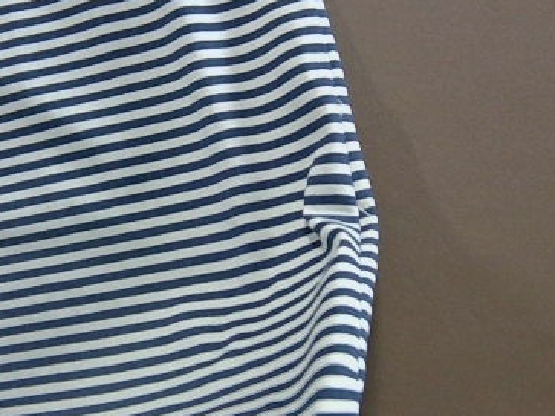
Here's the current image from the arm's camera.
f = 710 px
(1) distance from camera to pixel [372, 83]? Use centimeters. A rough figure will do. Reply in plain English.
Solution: Estimated at 24 centimeters.
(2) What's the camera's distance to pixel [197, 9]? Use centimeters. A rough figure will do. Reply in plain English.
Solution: Looks like 24 centimeters.
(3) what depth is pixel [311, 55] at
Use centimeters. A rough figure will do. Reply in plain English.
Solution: Around 23 centimeters.
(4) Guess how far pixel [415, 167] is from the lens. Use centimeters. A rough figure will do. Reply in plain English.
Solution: 23 centimeters or so.
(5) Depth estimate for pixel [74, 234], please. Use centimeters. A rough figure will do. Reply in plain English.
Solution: About 25 centimeters.
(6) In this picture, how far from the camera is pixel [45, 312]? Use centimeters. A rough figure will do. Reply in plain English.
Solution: About 25 centimeters from the camera.
